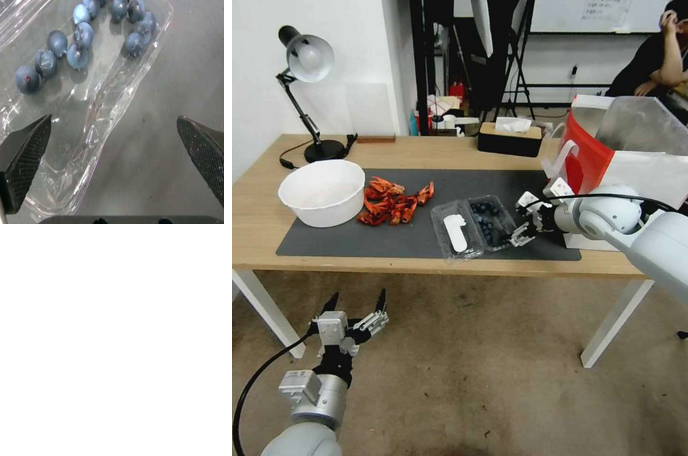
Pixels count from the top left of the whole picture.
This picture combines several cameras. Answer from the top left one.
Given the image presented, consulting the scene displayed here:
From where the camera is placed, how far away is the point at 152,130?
159mm

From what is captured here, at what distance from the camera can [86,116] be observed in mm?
142

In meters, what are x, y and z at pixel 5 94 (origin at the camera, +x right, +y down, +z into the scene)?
(-0.093, -0.012, 0.125)

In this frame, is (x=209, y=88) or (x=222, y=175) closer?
(x=222, y=175)

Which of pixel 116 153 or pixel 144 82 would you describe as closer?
pixel 116 153

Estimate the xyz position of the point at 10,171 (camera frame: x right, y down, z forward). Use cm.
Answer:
(-4.6, 2.0, 6.5)

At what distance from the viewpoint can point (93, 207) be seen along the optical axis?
124 mm

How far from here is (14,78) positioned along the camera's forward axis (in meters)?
0.130

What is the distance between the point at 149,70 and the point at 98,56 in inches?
2.42

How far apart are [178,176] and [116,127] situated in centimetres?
7.3

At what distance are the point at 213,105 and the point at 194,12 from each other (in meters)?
0.111

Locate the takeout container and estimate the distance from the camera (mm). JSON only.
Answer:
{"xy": [97, 106], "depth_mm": 148}

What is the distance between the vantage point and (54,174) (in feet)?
0.397

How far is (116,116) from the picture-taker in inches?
5.95

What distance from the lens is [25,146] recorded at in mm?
77

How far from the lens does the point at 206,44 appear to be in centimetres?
22.2

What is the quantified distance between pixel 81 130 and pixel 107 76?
52mm

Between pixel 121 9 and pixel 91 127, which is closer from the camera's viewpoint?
pixel 91 127
